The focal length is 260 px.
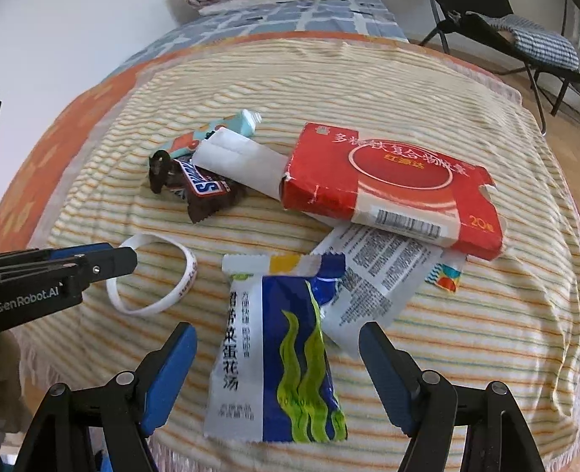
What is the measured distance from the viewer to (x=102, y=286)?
6.09 inches

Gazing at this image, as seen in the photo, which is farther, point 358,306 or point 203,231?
point 203,231

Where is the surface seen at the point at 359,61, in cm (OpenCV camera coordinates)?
(9.0, -22.3, 26.7)

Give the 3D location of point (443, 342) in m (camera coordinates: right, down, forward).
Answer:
(0.086, 0.057, 0.116)

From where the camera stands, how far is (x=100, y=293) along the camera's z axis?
15.2cm

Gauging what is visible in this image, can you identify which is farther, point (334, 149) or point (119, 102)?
point (119, 102)

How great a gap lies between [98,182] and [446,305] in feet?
1.031

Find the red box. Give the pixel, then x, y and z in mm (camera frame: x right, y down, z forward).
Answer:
(393, 187), at (54, -26, 128)

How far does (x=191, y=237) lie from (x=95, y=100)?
1.923ft

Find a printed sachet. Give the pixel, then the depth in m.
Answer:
(372, 288), 0.130 m

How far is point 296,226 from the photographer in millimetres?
158

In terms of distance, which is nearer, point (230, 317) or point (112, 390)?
point (112, 390)

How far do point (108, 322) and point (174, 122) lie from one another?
0.201m

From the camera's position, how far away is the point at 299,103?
0.224 metres

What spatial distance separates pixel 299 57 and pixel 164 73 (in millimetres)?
219

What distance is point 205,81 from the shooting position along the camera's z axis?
0.278 meters

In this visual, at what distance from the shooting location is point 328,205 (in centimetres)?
12.6

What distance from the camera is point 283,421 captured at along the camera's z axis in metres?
0.093

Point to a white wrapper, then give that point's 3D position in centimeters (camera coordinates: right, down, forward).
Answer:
(241,162), at (-3.2, -5.1, 17.1)

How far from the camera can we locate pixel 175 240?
16.4 cm
